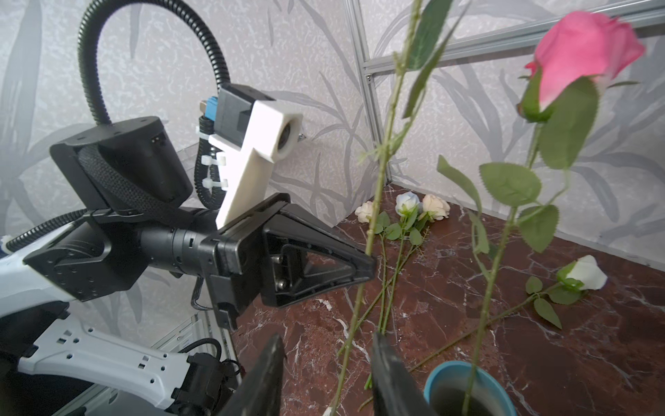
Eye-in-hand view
### Could you estimate how far point (457, 161) is from the camera?
The depth is 0.676 meters.

### Guess how far point (230, 199) is from the lens.
Looks like 0.156 meters.

### Estimate depth: point (425, 252).
That's 0.608 meters.

### Work out whether point (224, 110) or point (509, 122) is the more distant one.
That's point (509, 122).

### Based on this photo, what's the distance between point (230, 199) and point (436, 95)?
~0.656 meters

### Report the depth value at point (468, 385).
Maybe 0.225 meters.

### How far does point (436, 95) lie from the point of view of this shot?
0.626 meters.

